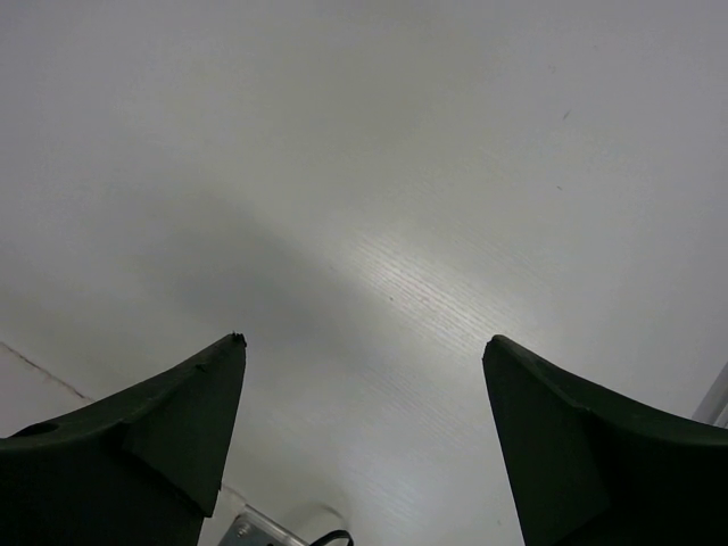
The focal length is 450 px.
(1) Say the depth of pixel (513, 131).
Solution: 429 mm
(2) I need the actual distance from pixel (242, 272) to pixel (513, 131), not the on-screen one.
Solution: 291 mm
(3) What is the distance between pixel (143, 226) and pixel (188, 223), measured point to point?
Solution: 41 mm
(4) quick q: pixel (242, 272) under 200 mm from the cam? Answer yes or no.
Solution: no
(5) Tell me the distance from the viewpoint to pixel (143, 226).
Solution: 416 mm
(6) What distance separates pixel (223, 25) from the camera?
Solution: 418 mm
